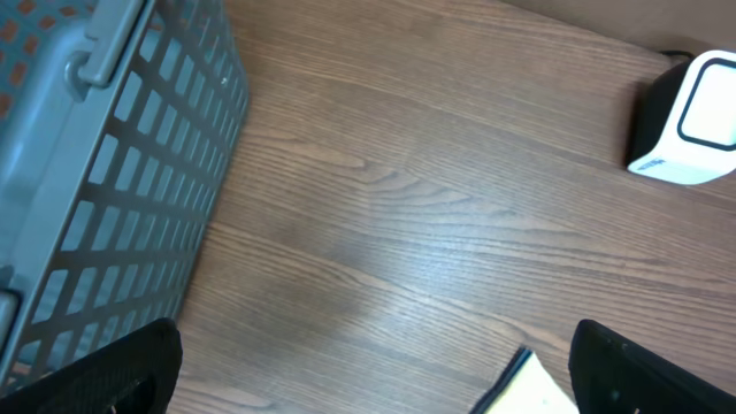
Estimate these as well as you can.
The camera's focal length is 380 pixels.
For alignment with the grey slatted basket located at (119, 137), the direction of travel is left.
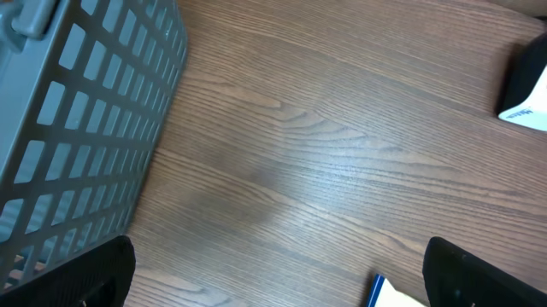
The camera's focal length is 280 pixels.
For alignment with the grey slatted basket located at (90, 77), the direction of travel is left.
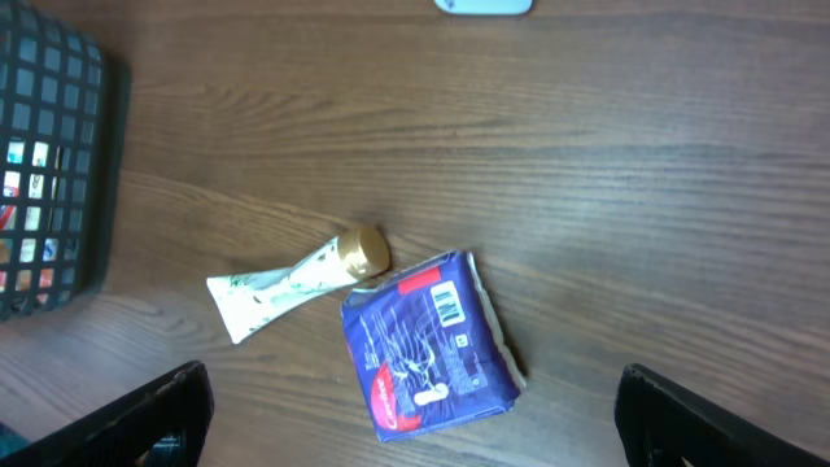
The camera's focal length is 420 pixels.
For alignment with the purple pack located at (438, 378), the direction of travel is right.
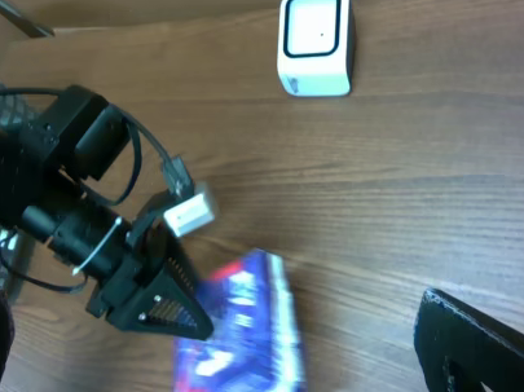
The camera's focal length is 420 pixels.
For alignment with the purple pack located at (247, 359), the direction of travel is right.
